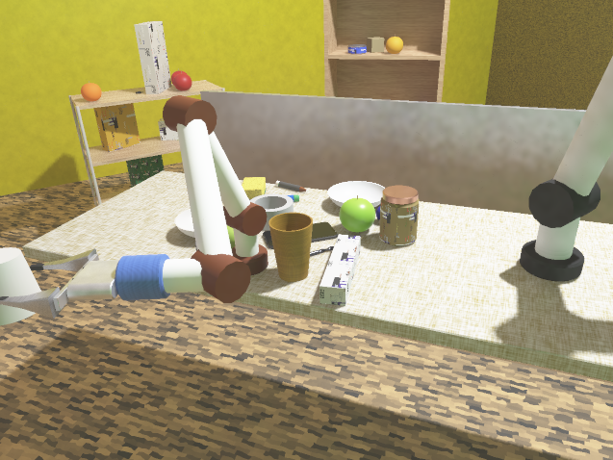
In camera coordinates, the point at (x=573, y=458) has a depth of 4.4 ft.
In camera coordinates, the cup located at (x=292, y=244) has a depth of 2.9 ft.
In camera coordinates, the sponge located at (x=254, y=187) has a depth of 4.2 ft.
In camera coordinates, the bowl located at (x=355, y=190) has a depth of 4.3 ft.
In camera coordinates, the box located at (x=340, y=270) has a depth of 3.0 ft.
